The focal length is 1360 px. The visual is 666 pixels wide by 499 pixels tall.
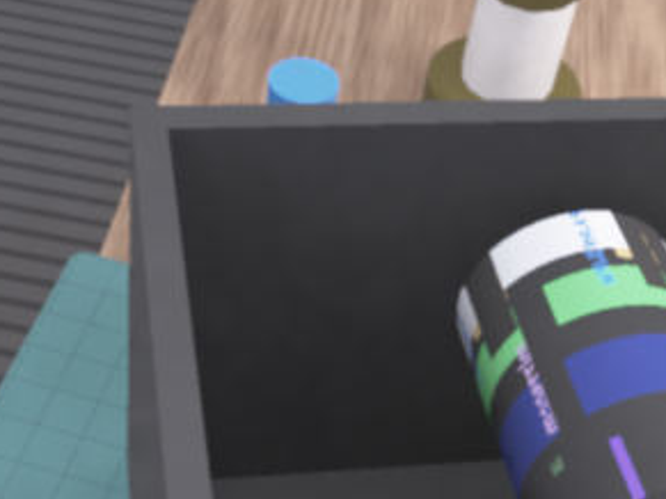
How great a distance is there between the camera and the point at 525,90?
0.796 meters

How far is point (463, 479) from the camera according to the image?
652 mm

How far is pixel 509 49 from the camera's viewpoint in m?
0.776

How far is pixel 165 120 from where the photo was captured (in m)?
0.479

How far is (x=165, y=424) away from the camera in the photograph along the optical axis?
15.25 inches

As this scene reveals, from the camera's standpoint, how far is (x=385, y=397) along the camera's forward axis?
2.000 ft

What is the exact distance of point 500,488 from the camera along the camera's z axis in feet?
2.134
